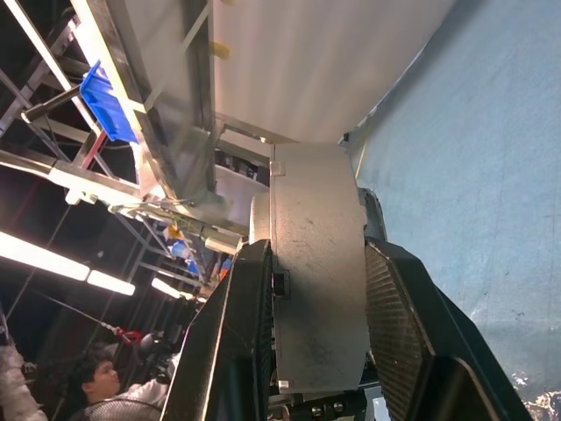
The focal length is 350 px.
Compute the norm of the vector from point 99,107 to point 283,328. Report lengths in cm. about 78.0 cm
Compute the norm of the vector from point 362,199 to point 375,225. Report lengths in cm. about 1.1 cm
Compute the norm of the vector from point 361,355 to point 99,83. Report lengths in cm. about 72.9 cm
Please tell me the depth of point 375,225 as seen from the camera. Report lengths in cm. about 11.0 cm
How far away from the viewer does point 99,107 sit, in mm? about 733 mm
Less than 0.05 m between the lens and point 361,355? no
